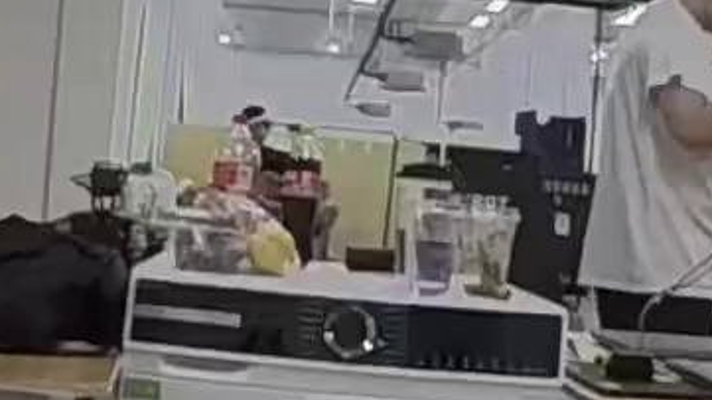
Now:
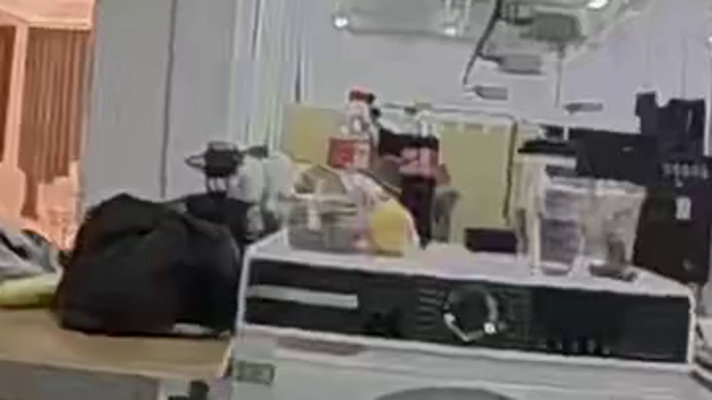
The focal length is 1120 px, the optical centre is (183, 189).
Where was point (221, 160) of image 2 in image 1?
[107, 179]
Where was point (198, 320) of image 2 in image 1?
[86, 338]
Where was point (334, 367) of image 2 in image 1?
[218, 383]
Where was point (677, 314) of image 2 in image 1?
[550, 330]
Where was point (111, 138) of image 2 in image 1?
out of view
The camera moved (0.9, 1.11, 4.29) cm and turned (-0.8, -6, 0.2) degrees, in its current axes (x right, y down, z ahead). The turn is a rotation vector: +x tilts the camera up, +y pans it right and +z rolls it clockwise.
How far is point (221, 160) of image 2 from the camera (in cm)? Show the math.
In image 1: (107, 179)
Lens distortion: small
Corrected for the turn = (107, 179) rotated by (0.8, 6, -0.2) degrees = (224, 163)
Disparity in x = 224 - 221 = 3 px, too small to triangulate
Depth by eye ≈ 278.8 cm
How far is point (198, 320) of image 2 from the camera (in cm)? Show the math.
In image 1: (86, 338)
Lens distortion: small
Corrected for the turn = (86, 338) rotated by (0.8, 6, -0.2) degrees = (204, 322)
Disparity in x = 204 - 198 = 6 px, too small to triangulate
Depth by eye ≈ 141.5 cm
